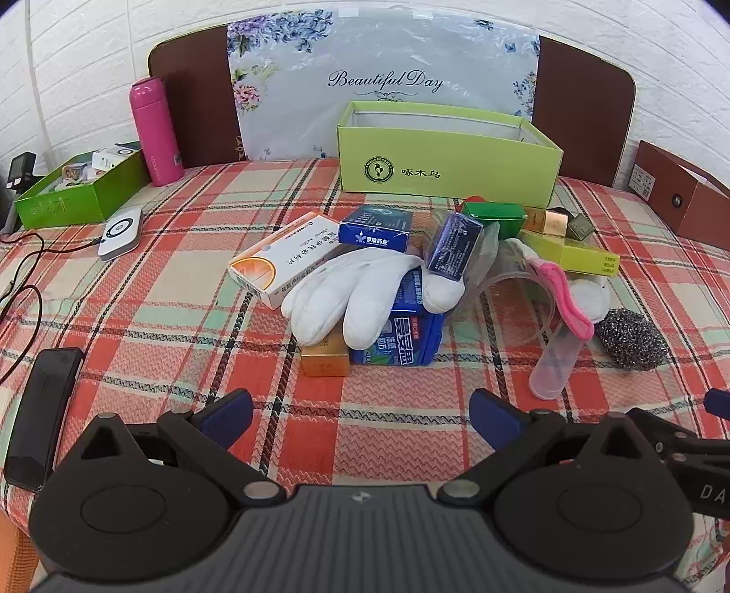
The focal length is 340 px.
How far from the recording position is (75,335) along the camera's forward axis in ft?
0.822

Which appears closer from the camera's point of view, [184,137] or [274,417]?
[274,417]

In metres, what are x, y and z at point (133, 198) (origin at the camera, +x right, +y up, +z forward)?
(-0.385, 0.188, 0.460)

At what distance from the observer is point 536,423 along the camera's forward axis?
0.276 ft

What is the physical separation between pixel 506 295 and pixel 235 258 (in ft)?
0.823

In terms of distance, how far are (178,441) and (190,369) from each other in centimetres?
17.7

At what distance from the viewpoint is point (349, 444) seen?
195mm

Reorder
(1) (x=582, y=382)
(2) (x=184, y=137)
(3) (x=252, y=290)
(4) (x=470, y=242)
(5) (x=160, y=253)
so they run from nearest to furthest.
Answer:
1. (4) (x=470, y=242)
2. (1) (x=582, y=382)
3. (3) (x=252, y=290)
4. (5) (x=160, y=253)
5. (2) (x=184, y=137)

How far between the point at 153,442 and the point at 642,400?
322 millimetres

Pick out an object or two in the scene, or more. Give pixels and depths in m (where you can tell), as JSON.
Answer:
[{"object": "black phone", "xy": [44, 415]}, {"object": "orange-white medicine box", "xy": [283, 256], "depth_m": 0.299}, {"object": "open lime box", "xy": [447, 155], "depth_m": 0.360}, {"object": "blue packet", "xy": [402, 338], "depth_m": 0.214}, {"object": "pink bottle", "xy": [155, 132], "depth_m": 0.432}, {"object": "green tray", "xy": [78, 196], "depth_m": 0.375}]

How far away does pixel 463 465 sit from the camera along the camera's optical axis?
183 mm

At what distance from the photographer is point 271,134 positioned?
19.72 inches

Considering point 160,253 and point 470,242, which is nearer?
point 470,242

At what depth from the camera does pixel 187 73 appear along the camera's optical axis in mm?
414

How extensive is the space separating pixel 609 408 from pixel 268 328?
28.0 centimetres

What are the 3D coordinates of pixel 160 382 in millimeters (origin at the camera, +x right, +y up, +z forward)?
(-152, -56, 222)

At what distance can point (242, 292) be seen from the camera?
293 millimetres

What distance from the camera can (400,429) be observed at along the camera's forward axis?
0.201 m
